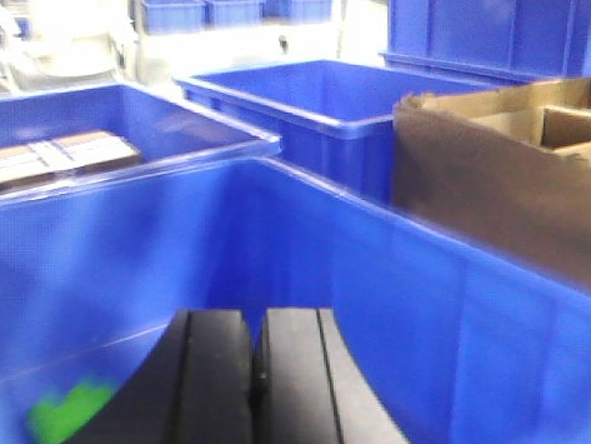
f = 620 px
1. How far off is the cardboard box at x=531, y=178 from whoever took this picture?
The distance from the camera to the cardboard box at x=531, y=178 comes out to 58.1 cm.
2. How far off is the green block at x=68, y=413 from whoever took this picture?
The distance from the camera to the green block at x=68, y=413 comes out to 44.9 cm.
3. How far off is the surface at x=110, y=420 from whoever took this picture?
The distance from the camera to the surface at x=110, y=420 comes out to 8.1 cm.
